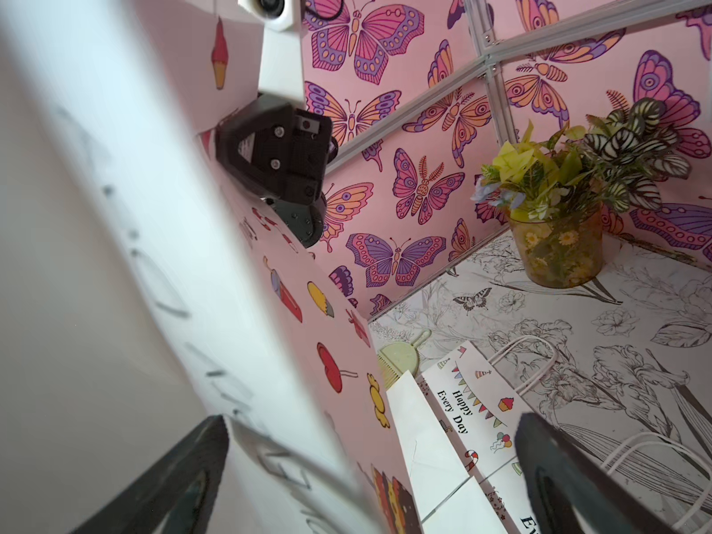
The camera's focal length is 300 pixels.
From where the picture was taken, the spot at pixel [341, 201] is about 759 mm away.
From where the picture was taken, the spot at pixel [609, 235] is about 639 mm away.
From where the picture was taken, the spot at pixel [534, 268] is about 612 mm away.
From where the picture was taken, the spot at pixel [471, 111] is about 749 mm away.
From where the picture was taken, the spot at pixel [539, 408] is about 462 mm away.
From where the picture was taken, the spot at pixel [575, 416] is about 430 mm away.
